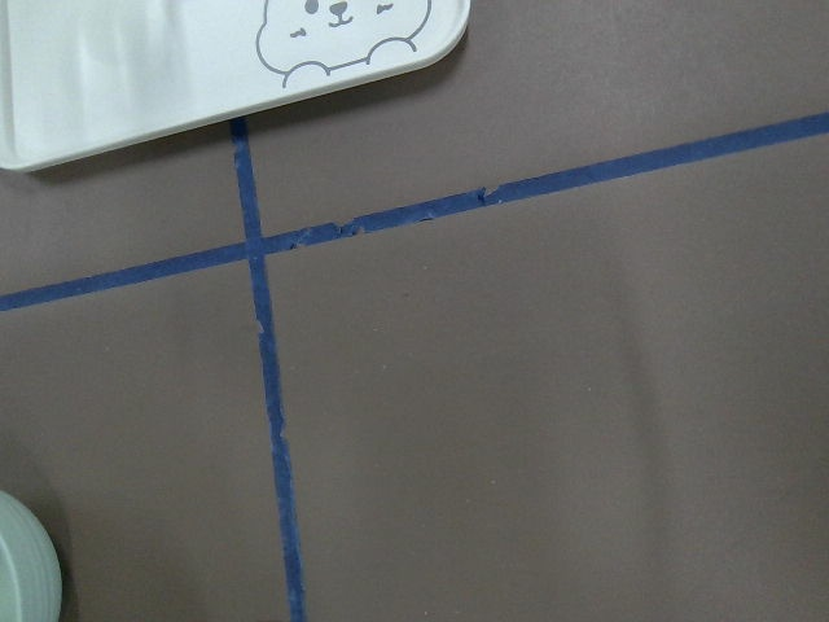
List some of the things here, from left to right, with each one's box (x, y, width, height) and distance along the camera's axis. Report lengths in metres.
- white tray: [0, 0, 470, 170], 0.372 m
- light green bowl: [0, 491, 61, 131], 0.295 m

